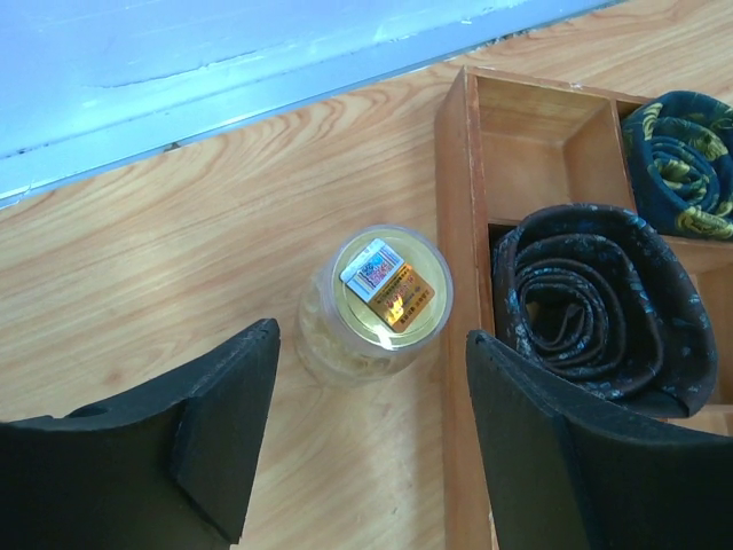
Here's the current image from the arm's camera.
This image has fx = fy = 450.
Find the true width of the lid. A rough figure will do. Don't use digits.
Four centimetres.
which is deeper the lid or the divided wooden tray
The divided wooden tray.
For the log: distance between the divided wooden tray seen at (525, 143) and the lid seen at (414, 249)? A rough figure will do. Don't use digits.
Eighteen centimetres.
